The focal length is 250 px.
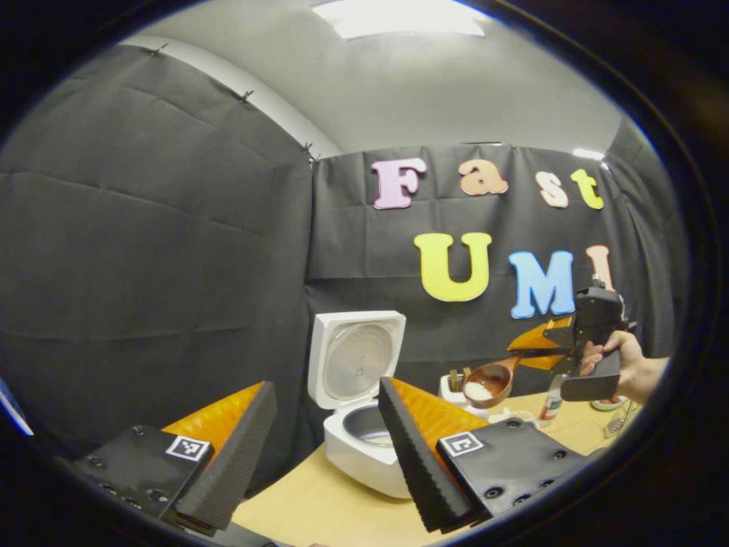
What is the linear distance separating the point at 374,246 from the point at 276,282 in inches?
19.30

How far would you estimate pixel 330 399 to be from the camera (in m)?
0.509

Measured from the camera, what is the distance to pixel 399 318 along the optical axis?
23.73 inches

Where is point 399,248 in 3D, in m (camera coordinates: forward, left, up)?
(1.109, -0.162, 0.132)

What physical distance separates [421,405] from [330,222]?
47.93 inches

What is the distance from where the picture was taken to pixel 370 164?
4.205 feet

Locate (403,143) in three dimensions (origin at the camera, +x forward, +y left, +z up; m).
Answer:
(2.757, -0.594, 1.925)

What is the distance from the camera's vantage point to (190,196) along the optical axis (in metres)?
0.593

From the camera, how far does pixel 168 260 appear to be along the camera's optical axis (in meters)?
0.524

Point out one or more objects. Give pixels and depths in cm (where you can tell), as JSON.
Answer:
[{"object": "white chopstick holder", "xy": [453, 386], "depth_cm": 63.8}, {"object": "wooden spoon", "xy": [489, 382]}, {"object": "wooden bench", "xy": [320, 505]}, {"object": "white rice cooker", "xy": [366, 456], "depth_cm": 35.5}]

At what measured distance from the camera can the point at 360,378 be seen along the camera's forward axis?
22.40 inches

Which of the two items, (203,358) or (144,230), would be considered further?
(203,358)

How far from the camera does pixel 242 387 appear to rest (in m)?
0.746

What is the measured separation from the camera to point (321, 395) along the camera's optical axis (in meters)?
0.484

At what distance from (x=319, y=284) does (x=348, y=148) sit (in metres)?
2.745

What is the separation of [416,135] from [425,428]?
3.272m

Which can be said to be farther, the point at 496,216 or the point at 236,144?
the point at 496,216
